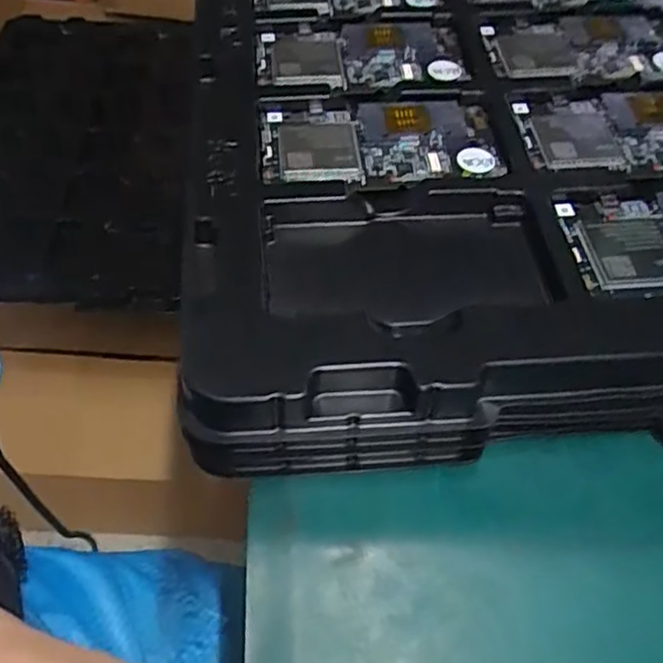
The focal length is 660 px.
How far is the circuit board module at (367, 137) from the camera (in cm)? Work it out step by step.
Edge pixels: (261, 142), (494, 142)
Actual size ≈ 12.6 cm
Apparent size = 494 − 261 = 233 px
Depth = focal length × actual size ÷ apparent size = 660 × 12.6 ÷ 233 = 35.7 cm
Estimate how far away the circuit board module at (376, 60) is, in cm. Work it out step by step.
Edge pixels: (258, 57), (460, 53)
Actual size ≈ 12.6 cm
Apparent size = √((460 − 258)² + (57 − 53)²) = 202 px
Depth = focal length × actual size ÷ apparent size = 660 × 12.6 ÷ 202 = 41.2 cm
